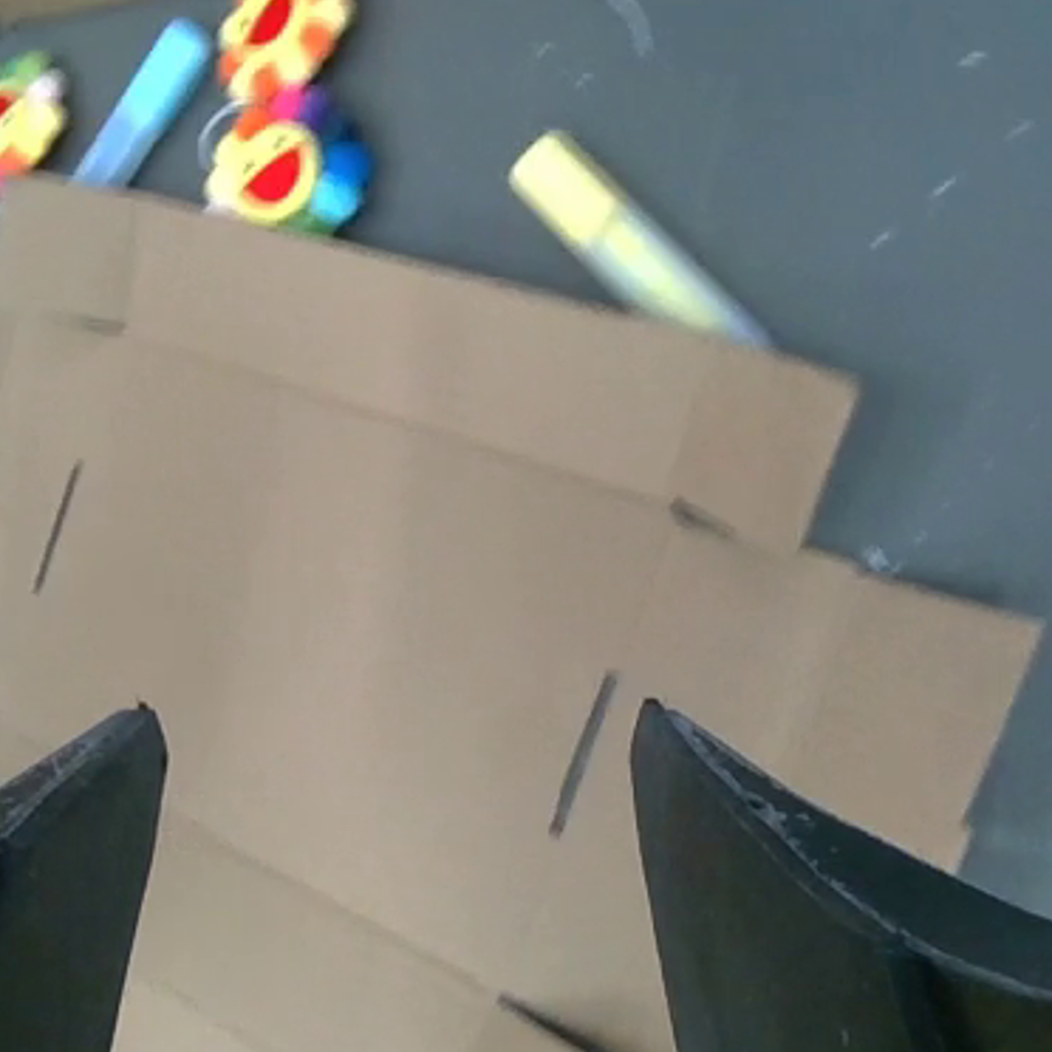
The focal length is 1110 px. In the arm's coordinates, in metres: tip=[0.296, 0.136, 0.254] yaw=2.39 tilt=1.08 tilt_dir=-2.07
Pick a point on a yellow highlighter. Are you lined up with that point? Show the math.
Yellow highlighter: pixel (629, 253)
Going straight down, the gripper lands at: (712, 739)
Error right in the image ≈ -0.020 m
Error up in the image ≈ 0.165 m
Image right, in the arm's axes = (cos(yaw), sin(yaw)) = (cos(2.39), sin(2.39)) = (-0.731, 0.683)
Image up, in the arm's axes = (-sin(yaw), cos(yaw)) = (-0.683, -0.731)
Move = error right × image right + error up × image up = -0.020 × (-0.731, 0.683) + 0.165 × (-0.683, -0.731) = (-0.098, -0.134) m
Goal = tip + move = (0.296, 0.136) + (-0.098, -0.134) = (0.198, 0.002) m
Distance to move = √((-0.098)² + (-0.134)²) = 0.166 m
Lined up (within 0.02 m)? 0.166 ≥ 0.02, so no
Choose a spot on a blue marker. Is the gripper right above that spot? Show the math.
Blue marker: pixel (176, 63)
Going straight down, the gripper lands at: (712, 739)
Error right in the image ≈ -0.208 m
Error up in the image ≈ 0.281 m
Image right, in the arm's axes = (cos(yaw), sin(yaw)) = (cos(2.39), sin(2.39)) = (-0.731, 0.683)
Image up, in the arm's axes = (-sin(yaw), cos(yaw)) = (-0.683, -0.731)
Move = error right × image right + error up × image up = -0.208 × (-0.731, 0.683) + 0.281 × (-0.683, -0.731) = (-0.040, -0.347) m
Goal = tip + move = (0.296, 0.136) + (-0.040, -0.347) = (0.256, -0.211) m
Distance to move = √((-0.040)² + (-0.347)²) = 0.349 m
Lined up (within 0.02 m)? 0.349 ≥ 0.02, so no
